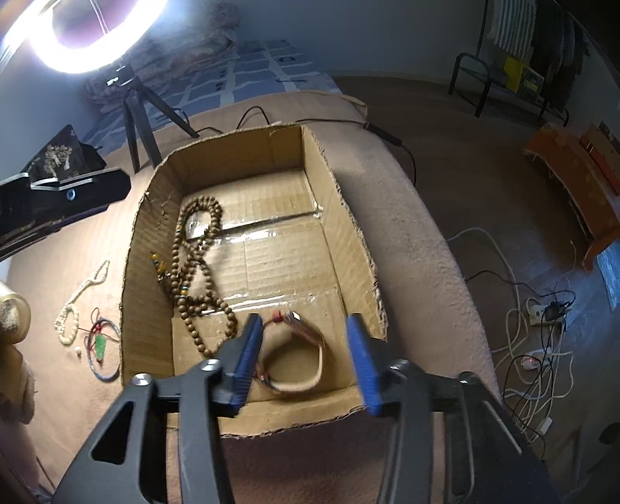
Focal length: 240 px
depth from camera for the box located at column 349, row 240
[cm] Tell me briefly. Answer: Somewhere near 16 centimeters.
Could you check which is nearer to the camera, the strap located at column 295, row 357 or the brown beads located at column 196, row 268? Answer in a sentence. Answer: The strap is in front.
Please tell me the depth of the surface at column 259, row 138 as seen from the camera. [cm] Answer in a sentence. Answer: The depth is 23 centimeters.
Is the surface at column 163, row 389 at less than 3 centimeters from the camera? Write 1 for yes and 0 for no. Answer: 0
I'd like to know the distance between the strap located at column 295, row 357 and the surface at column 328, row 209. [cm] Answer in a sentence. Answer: The distance is about 12 centimeters.
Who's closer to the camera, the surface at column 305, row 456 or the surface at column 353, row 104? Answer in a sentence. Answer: It's the surface at column 305, row 456.
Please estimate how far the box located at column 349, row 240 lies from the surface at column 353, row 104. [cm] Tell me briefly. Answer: About 37 centimeters apart.
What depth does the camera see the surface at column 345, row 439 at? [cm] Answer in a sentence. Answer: The depth is 14 centimeters.
